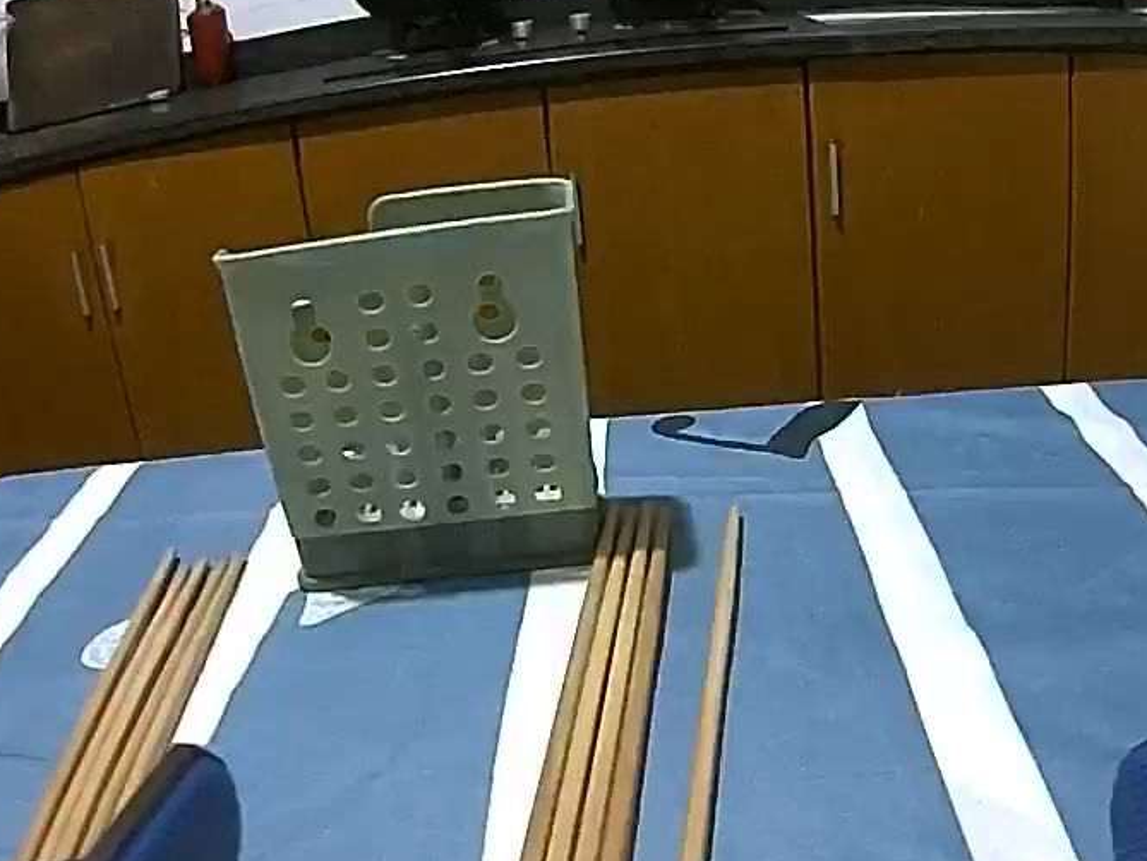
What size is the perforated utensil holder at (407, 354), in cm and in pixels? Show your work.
Actual span: about 15.7 cm
Opposite edges: (391, 195), (432, 577)
Span in the image = sqrt((432 - 391)^2 + (577 - 195)^2) = 384 px
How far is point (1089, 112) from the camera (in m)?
1.49
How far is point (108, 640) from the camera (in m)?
0.39
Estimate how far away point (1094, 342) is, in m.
1.65
